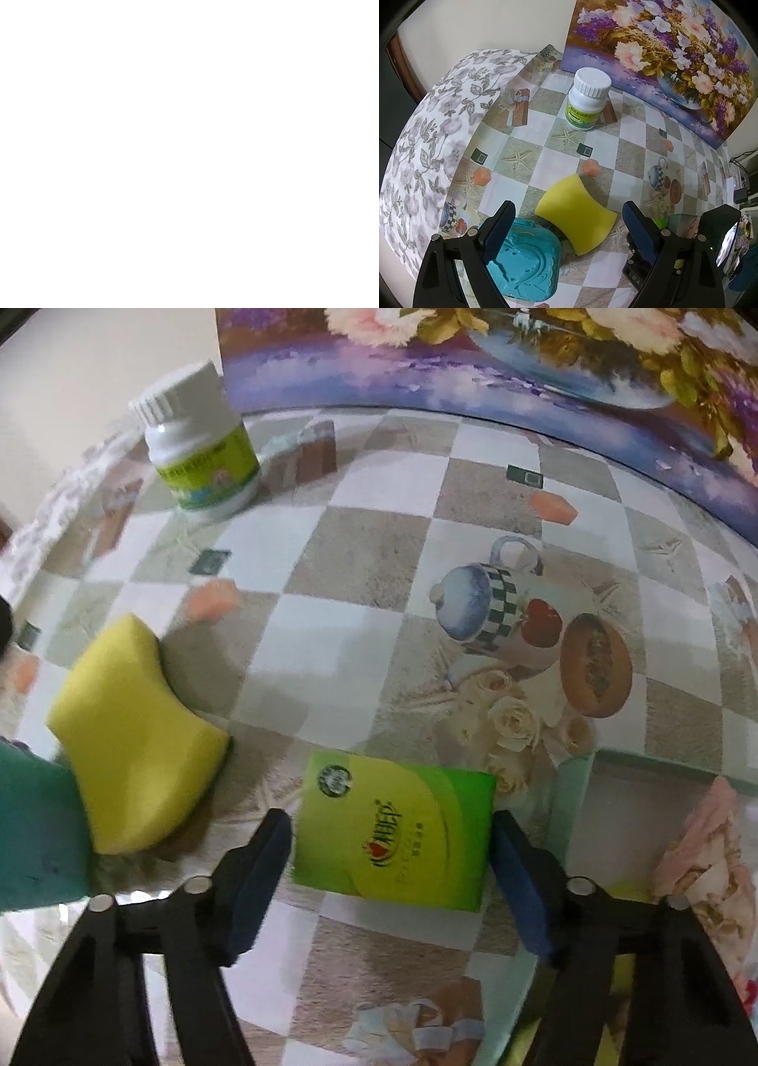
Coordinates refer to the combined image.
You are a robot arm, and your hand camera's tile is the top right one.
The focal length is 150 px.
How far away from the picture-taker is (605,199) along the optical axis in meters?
0.219

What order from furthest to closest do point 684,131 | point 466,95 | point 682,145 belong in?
point 684,131 > point 682,145 > point 466,95

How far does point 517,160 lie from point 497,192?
0.060 m

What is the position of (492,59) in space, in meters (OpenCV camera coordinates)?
(-0.233, -0.319, 0.317)

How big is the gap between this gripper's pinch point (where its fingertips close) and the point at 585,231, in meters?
0.071

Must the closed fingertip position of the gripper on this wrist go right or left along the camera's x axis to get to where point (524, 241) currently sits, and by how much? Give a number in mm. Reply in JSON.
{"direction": "left", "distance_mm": 37}

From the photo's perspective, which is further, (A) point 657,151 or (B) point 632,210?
(A) point 657,151

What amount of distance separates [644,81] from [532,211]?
1.208 feet

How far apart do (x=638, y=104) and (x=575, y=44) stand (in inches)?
8.24

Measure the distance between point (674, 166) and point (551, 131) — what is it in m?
0.274

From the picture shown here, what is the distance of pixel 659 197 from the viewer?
0.759 feet

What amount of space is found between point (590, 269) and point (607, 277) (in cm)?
3.5

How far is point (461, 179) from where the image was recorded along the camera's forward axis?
18.3 cm

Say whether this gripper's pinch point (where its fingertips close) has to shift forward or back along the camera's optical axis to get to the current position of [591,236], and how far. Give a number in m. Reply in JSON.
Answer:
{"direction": "forward", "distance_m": 0.040}

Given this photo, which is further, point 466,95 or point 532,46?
point 532,46

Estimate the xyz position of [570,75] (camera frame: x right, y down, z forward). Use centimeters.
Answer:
(0.7, -21.4, 31.4)

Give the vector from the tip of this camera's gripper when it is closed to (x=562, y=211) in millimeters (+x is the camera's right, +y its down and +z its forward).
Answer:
(-7, 27, 45)

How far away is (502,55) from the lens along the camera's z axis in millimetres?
326

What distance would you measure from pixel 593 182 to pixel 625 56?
0.288m

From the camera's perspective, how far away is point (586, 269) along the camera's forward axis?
0.576ft

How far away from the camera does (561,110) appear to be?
0.879ft

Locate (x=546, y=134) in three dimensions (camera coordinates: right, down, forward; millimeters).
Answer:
(-36, -48, 245)

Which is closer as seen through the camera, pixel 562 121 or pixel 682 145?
pixel 562 121

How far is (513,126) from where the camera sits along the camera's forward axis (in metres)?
0.240

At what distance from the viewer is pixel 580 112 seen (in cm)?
20.6

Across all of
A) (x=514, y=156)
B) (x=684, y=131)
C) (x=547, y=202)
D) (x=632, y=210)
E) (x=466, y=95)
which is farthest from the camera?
(x=684, y=131)

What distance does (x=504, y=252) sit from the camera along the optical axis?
0.099 meters
